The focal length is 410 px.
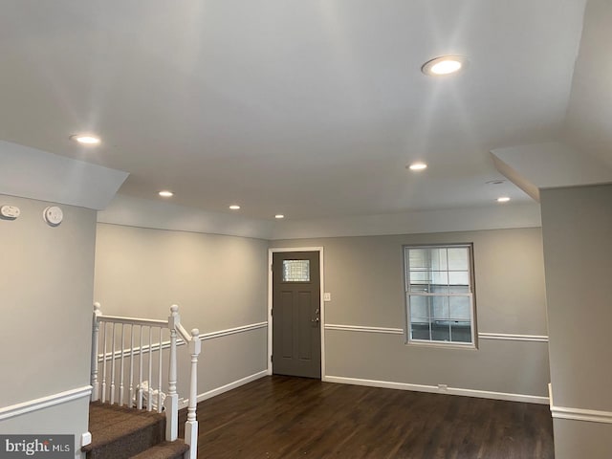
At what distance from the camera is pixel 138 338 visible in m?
4.45

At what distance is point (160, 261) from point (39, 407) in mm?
2241

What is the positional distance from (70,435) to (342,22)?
3167mm

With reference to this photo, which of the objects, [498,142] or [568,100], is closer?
[568,100]

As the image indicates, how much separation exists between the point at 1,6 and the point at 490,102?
1.90 meters

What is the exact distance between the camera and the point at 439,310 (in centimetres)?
585

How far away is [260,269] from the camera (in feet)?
22.0

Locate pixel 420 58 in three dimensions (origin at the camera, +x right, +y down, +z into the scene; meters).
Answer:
(0.42, -0.63, 1.50)

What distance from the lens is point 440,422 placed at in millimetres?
4516

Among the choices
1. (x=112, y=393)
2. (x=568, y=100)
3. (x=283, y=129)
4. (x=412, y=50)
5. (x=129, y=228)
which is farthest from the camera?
(x=129, y=228)

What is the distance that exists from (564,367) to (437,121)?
5.81 ft

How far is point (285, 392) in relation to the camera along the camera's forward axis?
570cm

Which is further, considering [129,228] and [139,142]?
[129,228]

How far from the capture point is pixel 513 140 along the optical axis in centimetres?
252

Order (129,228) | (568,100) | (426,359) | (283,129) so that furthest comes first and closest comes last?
(426,359)
(129,228)
(283,129)
(568,100)

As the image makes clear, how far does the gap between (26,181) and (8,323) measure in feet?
3.00

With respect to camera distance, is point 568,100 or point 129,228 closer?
point 568,100

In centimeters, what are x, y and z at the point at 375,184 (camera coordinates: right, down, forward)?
(64, -42, 379)

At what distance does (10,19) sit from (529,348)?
5822 mm

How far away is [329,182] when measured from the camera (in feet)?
12.0

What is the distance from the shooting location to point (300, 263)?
22.1 feet

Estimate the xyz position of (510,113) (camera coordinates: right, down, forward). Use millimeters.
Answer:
(1028, -585, 2059)

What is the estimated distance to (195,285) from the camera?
208 inches
